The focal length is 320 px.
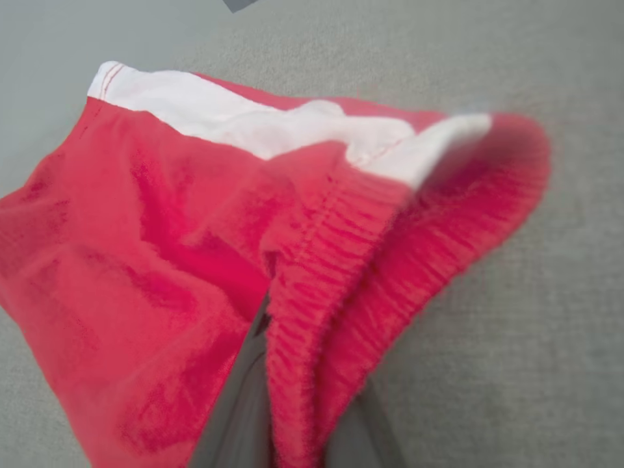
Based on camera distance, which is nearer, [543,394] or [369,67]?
[543,394]

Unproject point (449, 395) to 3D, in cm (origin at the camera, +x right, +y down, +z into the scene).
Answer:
(4.0, 4.7, 9.4)

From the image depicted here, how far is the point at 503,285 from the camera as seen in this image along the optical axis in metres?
0.100

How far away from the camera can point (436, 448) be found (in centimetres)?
9.1

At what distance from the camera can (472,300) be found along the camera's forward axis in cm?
10.1

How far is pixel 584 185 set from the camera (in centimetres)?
10.3

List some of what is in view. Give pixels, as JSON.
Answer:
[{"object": "elastic waistband", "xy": [307, 273]}]

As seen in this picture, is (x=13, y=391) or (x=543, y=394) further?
(x=13, y=391)

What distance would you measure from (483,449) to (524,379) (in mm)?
22

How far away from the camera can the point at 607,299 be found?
89mm

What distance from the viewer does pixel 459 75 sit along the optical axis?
14.1 centimetres

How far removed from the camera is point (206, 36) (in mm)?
273

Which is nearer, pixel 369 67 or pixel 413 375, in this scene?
pixel 413 375

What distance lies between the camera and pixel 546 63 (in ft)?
0.419

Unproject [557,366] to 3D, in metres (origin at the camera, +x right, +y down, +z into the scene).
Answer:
(0.066, 0.036, 0.088)

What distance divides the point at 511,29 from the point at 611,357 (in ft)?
0.446

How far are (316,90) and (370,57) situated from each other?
0.105 ft

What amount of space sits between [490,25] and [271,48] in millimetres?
133
